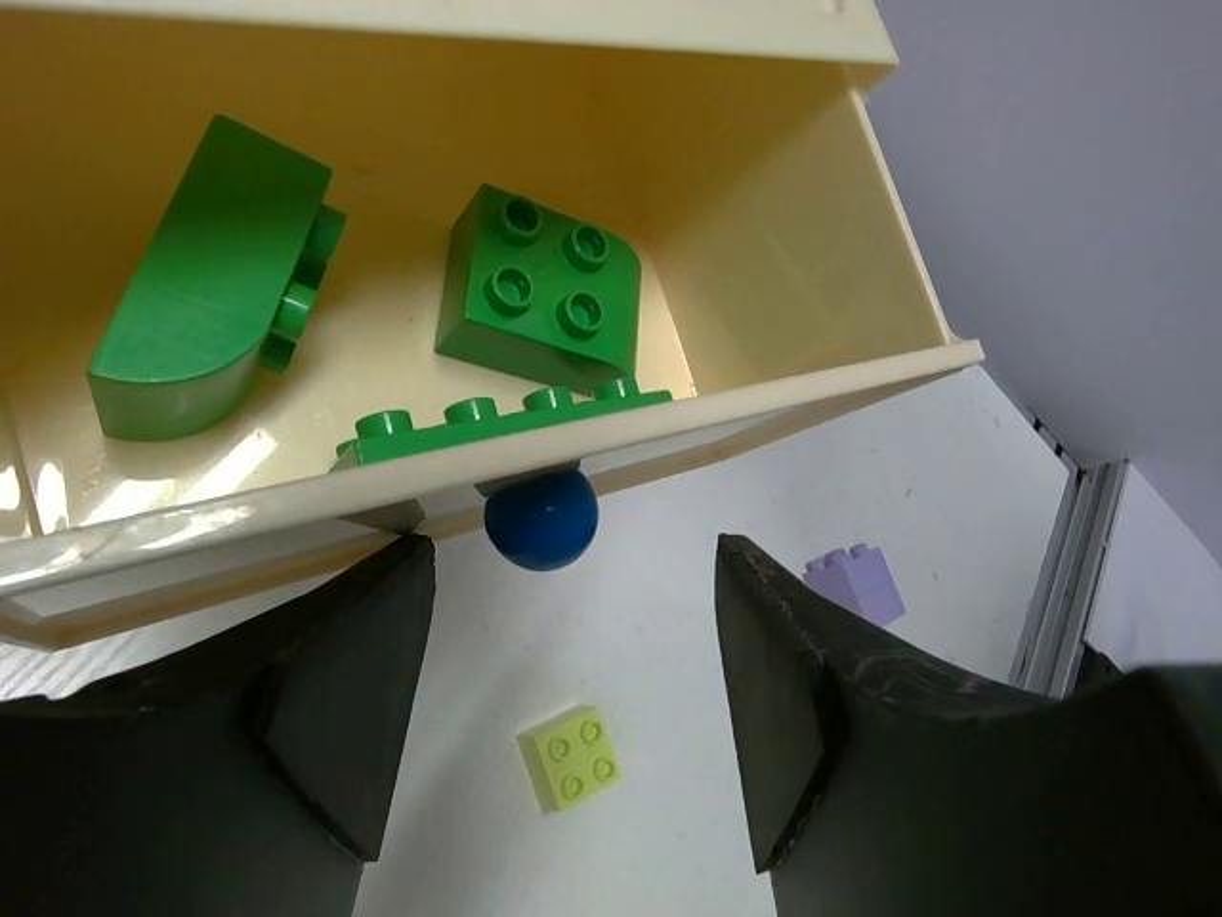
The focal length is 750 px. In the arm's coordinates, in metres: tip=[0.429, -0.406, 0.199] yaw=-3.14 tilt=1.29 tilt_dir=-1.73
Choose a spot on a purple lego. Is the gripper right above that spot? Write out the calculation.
Purple lego: at (850, 577)
Going straight down, the gripper lands at: (367, 649)
Gap right in the image ~ 0.238 m
Gap up in the image ~ 0.049 m
Image right, in the arm's axes = (cos(yaw), sin(yaw)) = (cos(-3.14), sin(-3.14)) = (-1.000, -0.002)
Image up, in the arm's axes = (-sin(yaw), cos(yaw)) = (0.002, -1.000)
Move = gap right * image right + gap up * image up = 0.238 * (-1.000, -0.002) + 0.049 * (0.002, -1.000) = (-0.238, -0.049) m
Goal = tip + move = (0.429, -0.406) + (-0.238, -0.049) = (0.191, -0.455) m
Length of the move = sqrt((-0.238)**2 + (-0.049)**2) = 0.243 m
Lined up (within 0.02 m)? 0.243 >= 0.02, so no
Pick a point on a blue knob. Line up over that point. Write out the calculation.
Blue knob: at (541, 520)
Going straight down, the gripper lands at: (367, 649)
Gap right in the image ~ -0.017 m (as if seen from straight overhead; perspective puts the point's pixel right of the landing spot)
Gap up in the image ~ -0.003 m
Image right, in the arm's axes = (cos(yaw), sin(yaw)) = (cos(-3.14), sin(-3.14)) = (-1.000, -0.002)
Image up, in the arm's axes = (-sin(yaw), cos(yaw)) = (0.002, -1.000)
Move = gap right * image right + gap up * image up = -0.017 * (-1.000, -0.002) + (-0.003) * (0.002, -1.000) = (0.017, 0.003) m
Goal = tip + move = (0.429, -0.406) + (0.017, 0.003) = (0.446, -0.403) m
Length of the move = sqrt(0.017**2 + 0.003**2) = 0.017 m
Lined up before moving (within 0.02 m)? 0.017 < 0.02, so yes
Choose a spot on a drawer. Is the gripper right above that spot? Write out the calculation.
Drawer: at (791, 314)
Going straight down, the gripper lands at: (367, 649)
Gap right in the image ~ 0.043 m
Gap up in the image ~ 0.055 m
Image right, in the arm's axes = (cos(yaw), sin(yaw)) = (cos(-3.14), sin(-3.14)) = (-1.000, -0.002)
Image up, in the arm's axes = (-sin(yaw), cos(yaw)) = (0.002, -1.000)
Move = gap right * image right + gap up * image up = 0.043 * (-1.000, -0.002) + 0.055 * (0.002, -1.000) = (-0.043, -0.055) m
Goal = tip + move = (0.429, -0.406) + (-0.043, -0.055) = (0.386, -0.461) m
Length of the move = sqrt((-0.043)**2 + (-0.055)**2) = 0.070 m
Lined up (within 0.02 m)? 0.070 >= 0.02, so no
